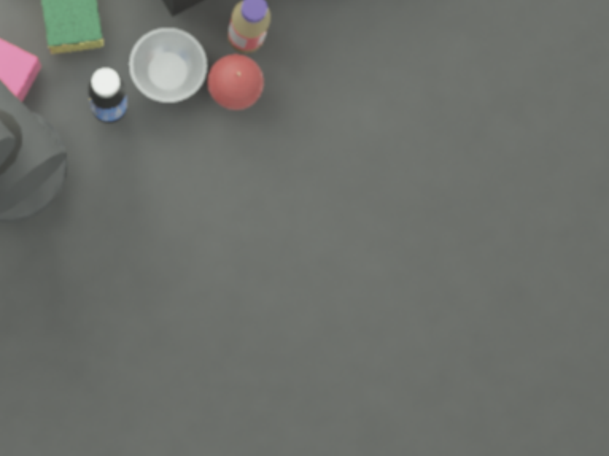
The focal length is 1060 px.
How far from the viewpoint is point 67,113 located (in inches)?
51.63

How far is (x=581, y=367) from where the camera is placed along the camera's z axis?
136.8 centimetres

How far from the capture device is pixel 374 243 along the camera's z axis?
4.425 feet

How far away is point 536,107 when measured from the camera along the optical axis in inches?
55.28

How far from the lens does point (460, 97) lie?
1.390 meters

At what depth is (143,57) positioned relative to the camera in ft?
4.339

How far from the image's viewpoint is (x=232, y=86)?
1.285 meters
